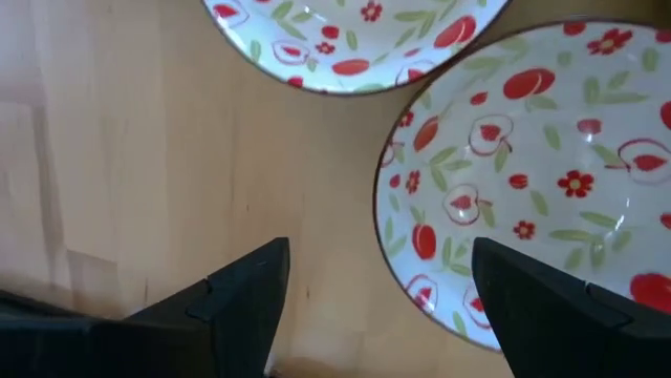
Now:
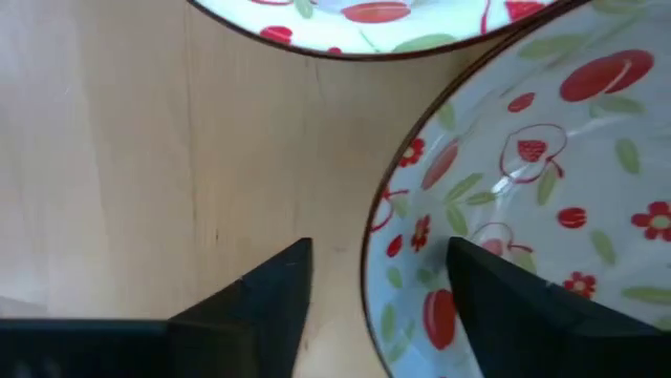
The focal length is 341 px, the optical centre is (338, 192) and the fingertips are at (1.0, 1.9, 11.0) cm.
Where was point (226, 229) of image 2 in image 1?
[254, 204]
